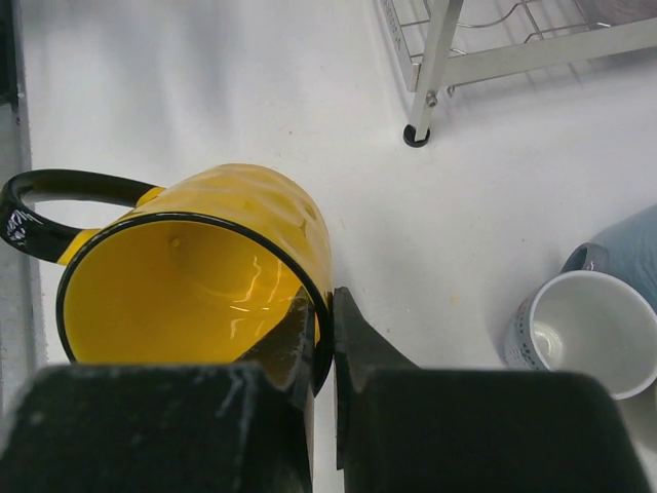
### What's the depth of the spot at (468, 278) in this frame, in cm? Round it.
32 cm.

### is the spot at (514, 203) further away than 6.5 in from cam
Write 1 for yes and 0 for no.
1

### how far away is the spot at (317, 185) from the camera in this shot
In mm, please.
Its depth is about 355 mm.

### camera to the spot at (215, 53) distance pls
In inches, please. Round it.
About 16 in.

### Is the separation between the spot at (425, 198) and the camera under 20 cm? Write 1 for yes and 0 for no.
0

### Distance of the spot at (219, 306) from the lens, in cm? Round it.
I'd say 18 cm.

